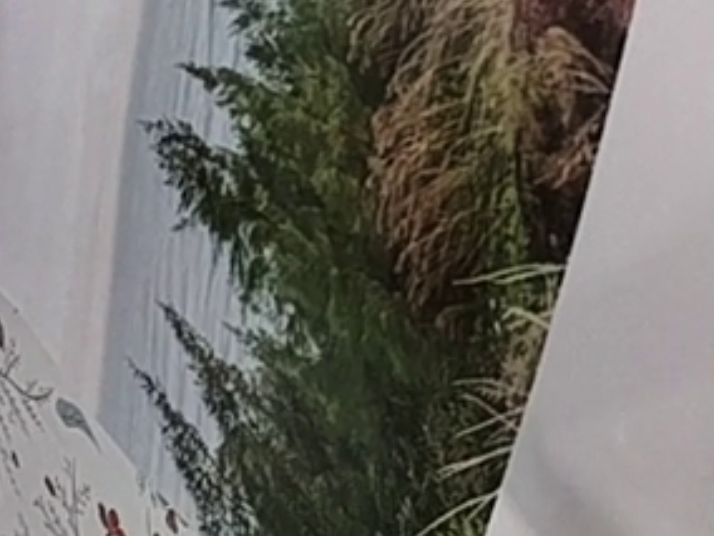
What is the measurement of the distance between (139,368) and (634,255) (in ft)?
0.450

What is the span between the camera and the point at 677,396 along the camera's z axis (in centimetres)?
9.7

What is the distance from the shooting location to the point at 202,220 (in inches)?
6.76

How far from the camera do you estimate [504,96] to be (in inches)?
4.37

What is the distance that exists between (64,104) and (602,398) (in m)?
0.172

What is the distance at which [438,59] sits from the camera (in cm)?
12.0

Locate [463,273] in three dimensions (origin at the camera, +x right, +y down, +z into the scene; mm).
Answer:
(15, 1, 121)

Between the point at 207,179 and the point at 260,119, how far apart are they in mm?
21

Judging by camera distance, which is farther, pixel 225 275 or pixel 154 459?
pixel 154 459

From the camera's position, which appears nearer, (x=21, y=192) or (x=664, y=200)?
(x=664, y=200)

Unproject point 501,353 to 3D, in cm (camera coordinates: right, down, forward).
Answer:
(2.0, 1.2, 11.7)

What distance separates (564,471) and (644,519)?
13 mm

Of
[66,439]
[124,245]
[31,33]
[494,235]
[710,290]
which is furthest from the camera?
[66,439]

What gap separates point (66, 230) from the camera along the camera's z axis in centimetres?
22.8

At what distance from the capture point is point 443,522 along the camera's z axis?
0.130 metres

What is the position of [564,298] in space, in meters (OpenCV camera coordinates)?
(0.027, 0.004, 0.108)

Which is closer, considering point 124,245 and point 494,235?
point 494,235

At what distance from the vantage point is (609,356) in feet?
0.341

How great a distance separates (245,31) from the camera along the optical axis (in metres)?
0.154

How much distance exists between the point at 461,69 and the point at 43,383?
0.204 metres

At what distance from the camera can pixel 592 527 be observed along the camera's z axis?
109 millimetres

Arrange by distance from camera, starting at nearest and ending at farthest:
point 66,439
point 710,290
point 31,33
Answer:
point 710,290
point 31,33
point 66,439
